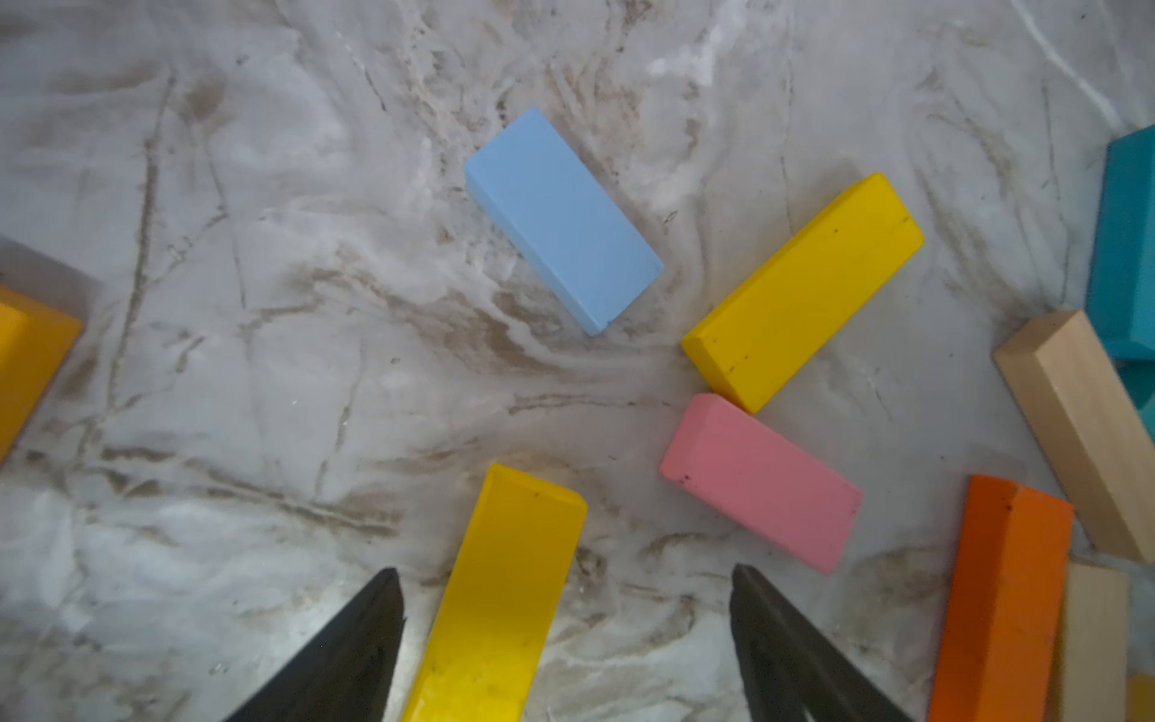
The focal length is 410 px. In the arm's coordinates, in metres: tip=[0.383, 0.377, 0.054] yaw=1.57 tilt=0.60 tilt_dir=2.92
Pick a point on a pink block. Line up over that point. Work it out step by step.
Pink block: at (731, 462)
Going straight down, the gripper lands at: (562, 562)
Offset right in the image ≈ 0.051 m
Offset up in the image ≈ 0.025 m
Image right, in the arm's axes = (cos(yaw), sin(yaw)) = (cos(1.57), sin(1.57)) = (0.001, 1.000)
Image up, in the arm's axes = (-sin(yaw), cos(yaw)) = (-1.000, 0.001)
Move = offset right * image right + offset up * image up = 0.051 * (0.001, 1.000) + 0.025 * (-1.000, 0.001) = (-0.025, 0.051) m
New position = tip + move = (0.383, 0.377) + (-0.025, 0.051) = (0.358, 0.428) m
Distance to move = sqrt((-0.025)^2 + 0.051^2) = 0.057 m
Lined up before moving (within 0.02 m)? 0.057 >= 0.02, so no
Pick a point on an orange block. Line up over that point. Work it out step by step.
Orange block: at (1004, 605)
Going straight down, the gripper lands at: (562, 562)
Offset right in the image ≈ 0.154 m
Offset up in the image ≈ -0.022 m
Image right, in the arm's axes = (cos(yaw), sin(yaw)) = (cos(1.57), sin(1.57)) = (0.001, 1.000)
Image up, in the arm's axes = (-sin(yaw), cos(yaw)) = (-1.000, 0.001)
Move = offset right * image right + offset up * image up = 0.154 * (0.001, 1.000) + (-0.022) * (-1.000, 0.001) = (0.022, 0.154) m
New position = tip + move = (0.383, 0.377) + (0.022, 0.154) = (0.405, 0.531) m
Distance to move = sqrt(0.022^2 + 0.154^2) = 0.156 m
Lined up before moving (within 0.02 m)? 0.156 >= 0.02, so no
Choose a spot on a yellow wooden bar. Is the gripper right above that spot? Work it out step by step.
Yellow wooden bar: at (755, 339)
Going straight down, the gripper lands at: (562, 562)
Offset right in the image ≈ 0.061 m
Offset up in the image ≈ 0.060 m
Image right, in the arm's axes = (cos(yaw), sin(yaw)) = (cos(1.57), sin(1.57)) = (0.001, 1.000)
Image up, in the arm's axes = (-sin(yaw), cos(yaw)) = (-1.000, 0.001)
Move = offset right * image right + offset up * image up = 0.061 * (0.001, 1.000) + 0.060 * (-1.000, 0.001) = (-0.060, 0.061) m
New position = tip + move = (0.383, 0.377) + (-0.060, 0.061) = (0.323, 0.438) m
Distance to move = sqrt((-0.060)^2 + 0.061^2) = 0.086 m
Lined up (within 0.02 m)? 0.086 >= 0.02, so no
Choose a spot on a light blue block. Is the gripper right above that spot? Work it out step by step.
Light blue block: at (531, 184)
Going straight down, the gripper lands at: (562, 562)
Offset right in the image ≈ -0.011 m
Offset up in the image ≈ 0.099 m
Image right, in the arm's axes = (cos(yaw), sin(yaw)) = (cos(1.57), sin(1.57)) = (0.001, 1.000)
Image up, in the arm's axes = (-sin(yaw), cos(yaw)) = (-1.000, 0.001)
Move = offset right * image right + offset up * image up = -0.011 * (0.001, 1.000) + 0.099 * (-1.000, 0.001) = (-0.099, -0.011) m
New position = tip + move = (0.383, 0.377) + (-0.099, -0.011) = (0.284, 0.366) m
Distance to move = sqrt((-0.099)^2 + (-0.011)^2) = 0.100 m
Lined up (within 0.02 m)? 0.100 >= 0.02, so no
